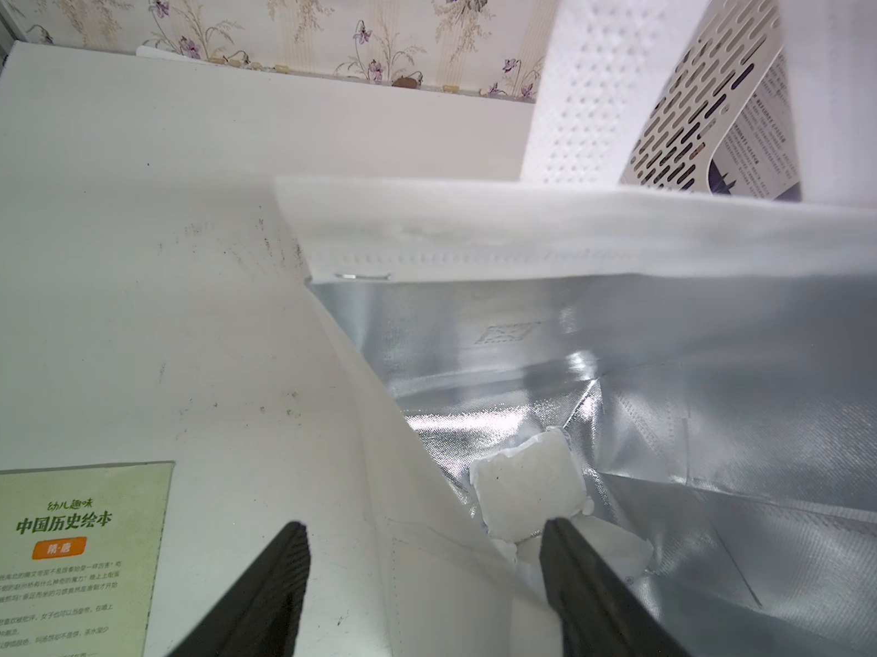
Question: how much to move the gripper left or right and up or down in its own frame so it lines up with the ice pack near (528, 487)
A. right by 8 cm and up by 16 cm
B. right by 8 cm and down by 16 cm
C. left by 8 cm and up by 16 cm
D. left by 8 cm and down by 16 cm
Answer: B

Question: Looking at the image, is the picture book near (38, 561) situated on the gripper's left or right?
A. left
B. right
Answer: A

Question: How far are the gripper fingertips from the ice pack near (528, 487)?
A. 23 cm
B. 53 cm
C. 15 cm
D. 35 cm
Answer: A

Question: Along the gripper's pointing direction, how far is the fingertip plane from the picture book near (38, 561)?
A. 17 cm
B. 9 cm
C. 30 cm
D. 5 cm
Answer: B

